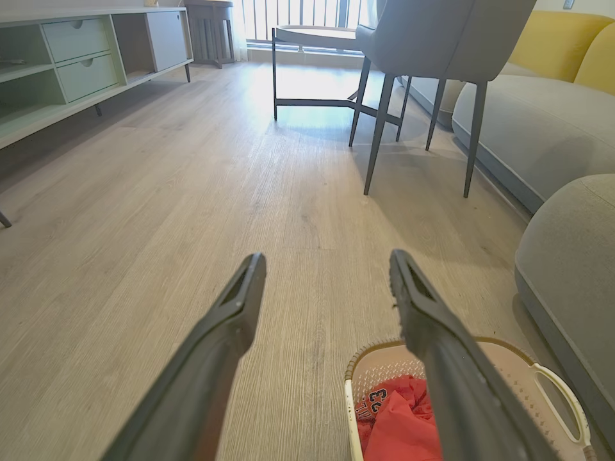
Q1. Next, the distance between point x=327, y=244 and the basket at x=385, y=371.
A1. 17.9 in

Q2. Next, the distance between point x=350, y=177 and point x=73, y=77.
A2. 48.6 in

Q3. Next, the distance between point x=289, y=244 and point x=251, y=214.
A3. 7.8 in

